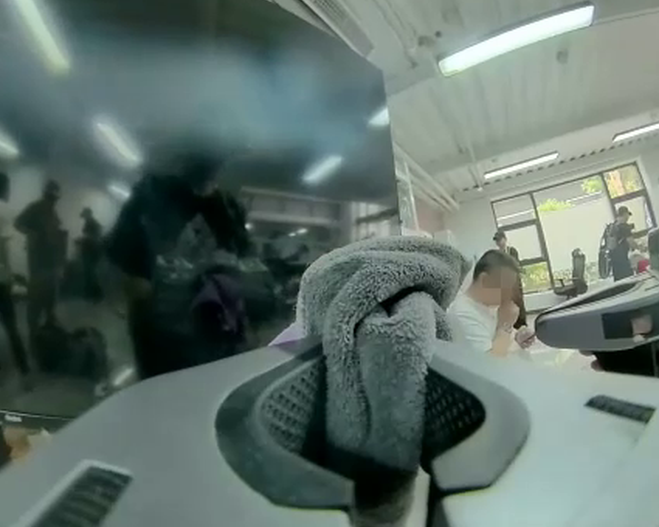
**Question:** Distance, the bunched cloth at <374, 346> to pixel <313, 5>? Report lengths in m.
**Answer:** Roughly 1.642 m in a straight line.

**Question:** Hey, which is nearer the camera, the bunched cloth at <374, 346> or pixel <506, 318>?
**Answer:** The bunched cloth at <374, 346>.

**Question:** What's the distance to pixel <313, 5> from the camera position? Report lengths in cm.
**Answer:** Looks like 84.7 cm.

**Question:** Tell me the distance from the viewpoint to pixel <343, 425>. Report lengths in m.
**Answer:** Looks like 0.096 m.

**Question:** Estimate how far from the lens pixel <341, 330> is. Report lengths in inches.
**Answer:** It's roughly 3.7 in from the lens.

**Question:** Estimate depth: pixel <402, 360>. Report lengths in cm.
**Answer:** Pixel <402, 360> sits about 8.4 cm away.

